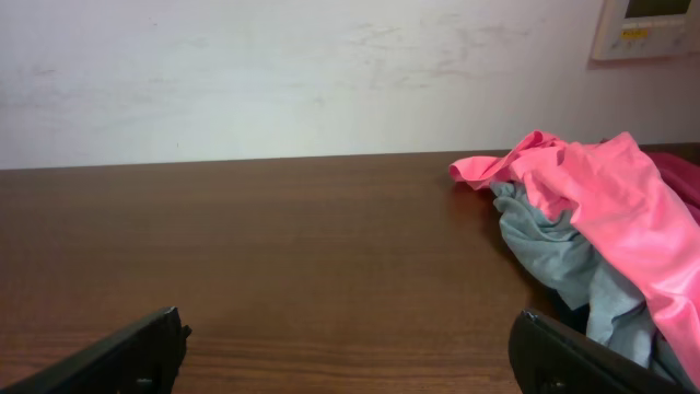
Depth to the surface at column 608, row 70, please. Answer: 54.4 centimeters.
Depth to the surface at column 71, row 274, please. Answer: 38.8 centimeters.
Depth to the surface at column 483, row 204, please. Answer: 45.9 centimeters.
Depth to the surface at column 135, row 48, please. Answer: 55.5 centimeters.
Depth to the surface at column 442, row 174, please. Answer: 53.8 centimeters.
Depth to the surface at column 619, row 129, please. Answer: 58.8 centimeters.
